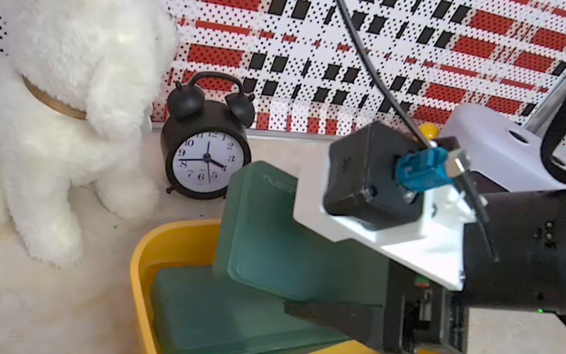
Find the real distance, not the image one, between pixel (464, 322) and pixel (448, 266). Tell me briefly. Around 0.038 m, point to point.
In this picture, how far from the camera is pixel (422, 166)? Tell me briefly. I'd estimate 0.196 m.
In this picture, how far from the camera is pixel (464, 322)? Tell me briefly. Maybe 0.246 m.
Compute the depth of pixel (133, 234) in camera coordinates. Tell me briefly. Somewhere near 0.422 m.
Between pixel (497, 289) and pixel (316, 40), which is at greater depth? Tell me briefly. That's pixel (316, 40).
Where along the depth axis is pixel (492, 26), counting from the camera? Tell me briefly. Depth: 0.702 m.
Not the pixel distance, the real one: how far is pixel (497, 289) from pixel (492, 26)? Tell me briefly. 0.553 m
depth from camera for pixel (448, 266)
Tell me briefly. About 0.228 m.
